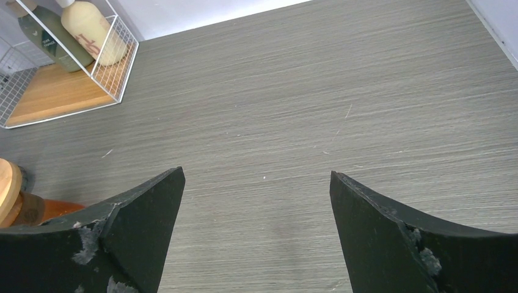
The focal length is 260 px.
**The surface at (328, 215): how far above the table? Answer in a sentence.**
Its height is 0 mm.

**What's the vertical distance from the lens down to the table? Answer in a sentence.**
The camera is at 346 mm.

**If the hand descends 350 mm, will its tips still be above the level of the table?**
no

